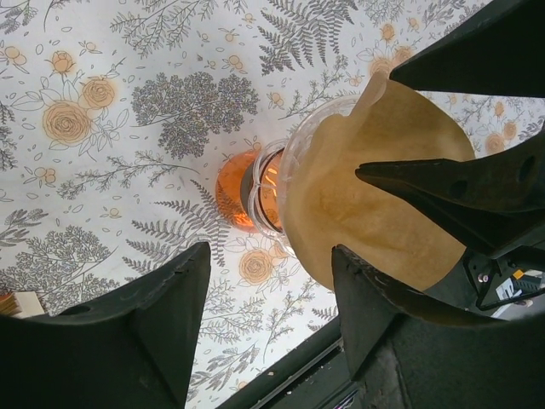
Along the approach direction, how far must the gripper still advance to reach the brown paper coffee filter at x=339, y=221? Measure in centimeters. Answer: about 4.3 cm
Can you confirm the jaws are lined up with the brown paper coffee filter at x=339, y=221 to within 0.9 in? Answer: no
